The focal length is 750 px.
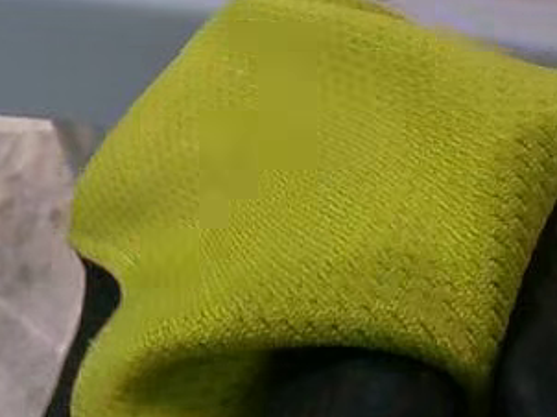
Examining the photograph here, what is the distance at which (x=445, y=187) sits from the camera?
0.214 ft

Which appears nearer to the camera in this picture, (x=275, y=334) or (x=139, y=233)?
(x=275, y=334)

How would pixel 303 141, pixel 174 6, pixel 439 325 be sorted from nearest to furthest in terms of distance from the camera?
pixel 439 325
pixel 303 141
pixel 174 6

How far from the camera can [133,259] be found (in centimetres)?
8.8

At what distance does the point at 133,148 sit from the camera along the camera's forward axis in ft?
0.331

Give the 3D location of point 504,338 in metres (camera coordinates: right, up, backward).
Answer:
(0.019, -0.011, -0.062)

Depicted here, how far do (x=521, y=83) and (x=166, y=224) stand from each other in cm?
4.2

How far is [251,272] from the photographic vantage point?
69 millimetres

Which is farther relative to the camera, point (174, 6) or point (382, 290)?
point (174, 6)

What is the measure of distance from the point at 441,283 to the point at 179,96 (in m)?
0.053

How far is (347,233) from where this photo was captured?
66 mm

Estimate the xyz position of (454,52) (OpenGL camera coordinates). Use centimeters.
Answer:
(1.8, 1.6, -7.5)

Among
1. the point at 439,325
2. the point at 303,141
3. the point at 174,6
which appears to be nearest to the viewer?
the point at 439,325

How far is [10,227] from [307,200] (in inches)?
46.59

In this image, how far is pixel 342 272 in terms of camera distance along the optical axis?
0.209 ft

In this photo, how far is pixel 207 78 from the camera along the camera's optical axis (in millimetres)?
101

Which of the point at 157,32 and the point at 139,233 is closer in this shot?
the point at 139,233

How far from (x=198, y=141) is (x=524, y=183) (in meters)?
0.043

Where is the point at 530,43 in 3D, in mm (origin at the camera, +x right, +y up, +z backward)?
(74, 49, -212)

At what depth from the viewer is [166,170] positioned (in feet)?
0.309

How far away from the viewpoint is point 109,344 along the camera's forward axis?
0.258ft
